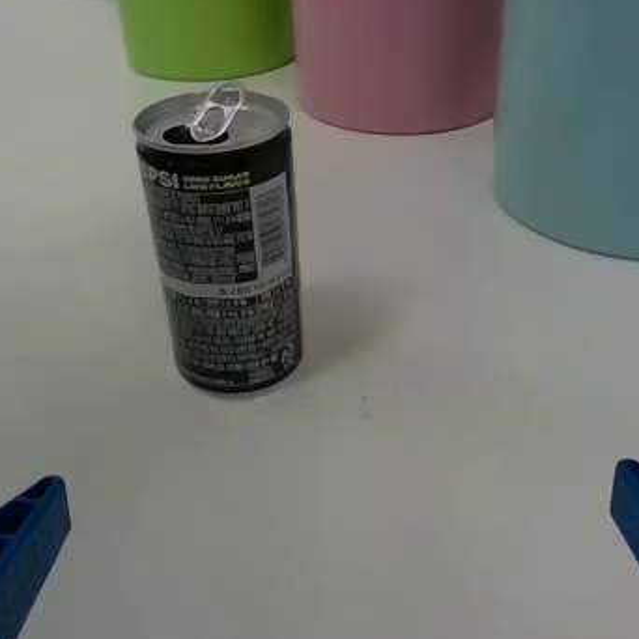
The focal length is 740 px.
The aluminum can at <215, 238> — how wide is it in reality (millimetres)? about 49 mm
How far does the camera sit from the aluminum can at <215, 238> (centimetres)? about 24.2 cm
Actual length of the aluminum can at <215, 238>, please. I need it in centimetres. about 11.2 cm
